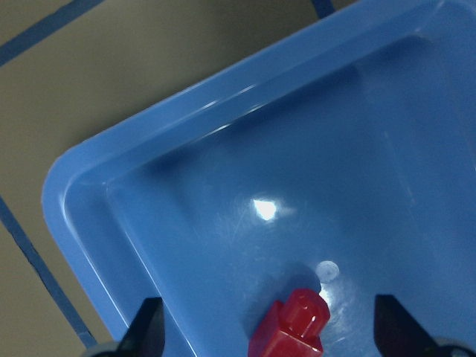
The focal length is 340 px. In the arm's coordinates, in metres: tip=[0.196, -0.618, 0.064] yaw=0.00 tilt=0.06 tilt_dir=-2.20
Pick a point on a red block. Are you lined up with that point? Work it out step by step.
Red block: pixel (291, 326)
Spot straight below the gripper: (263, 253)
Error right in the picture ≈ 0.016 m
Error up in the picture ≈ -0.036 m
Picture right, in the arm's axes = (cos(yaw), sin(yaw)) = (cos(0.00), sin(0.00)) = (1.000, 0.000)
Picture up, in the arm's axes = (-sin(yaw), cos(yaw)) = (0.000, 1.000)
Move = error right × picture right + error up × picture up = 0.016 × (1.000, 0.000) + (-0.036) × (0.000, 1.000) = (0.016, -0.036) m
New position = tip + move = (0.196, -0.618) + (0.016, -0.036) = (0.212, -0.654) m
Distance to move = √(0.016² + (-0.036)²) = 0.039 m
Lined up (within 0.02 m)? 0.039 ≥ 0.02, so no
